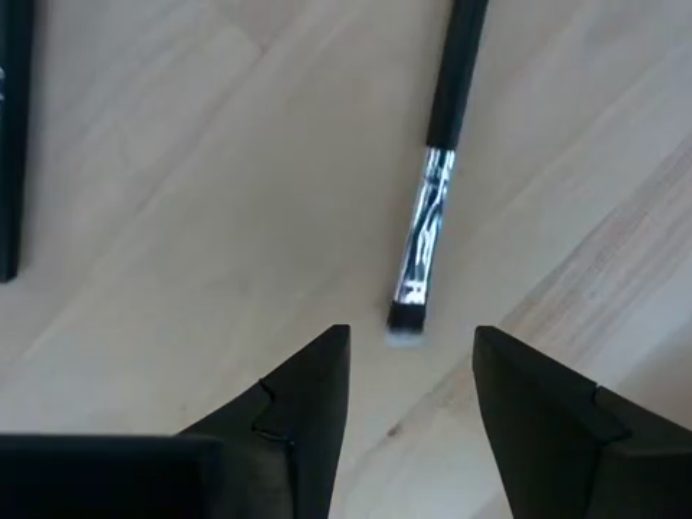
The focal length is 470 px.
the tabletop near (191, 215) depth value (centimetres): 11.8
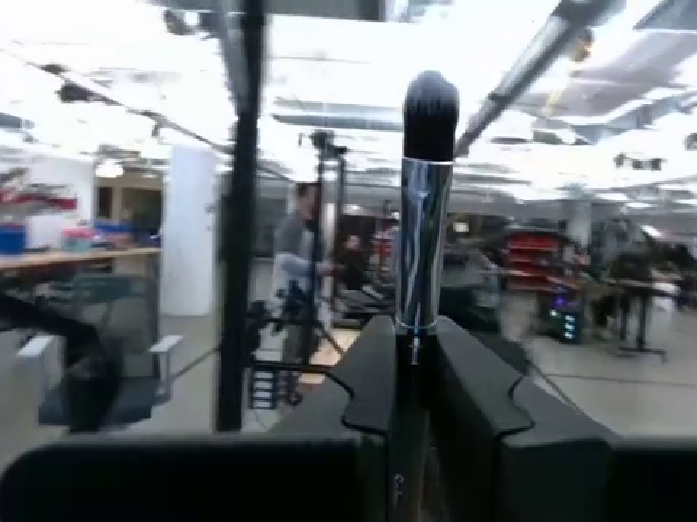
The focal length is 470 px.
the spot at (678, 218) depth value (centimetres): 503.4
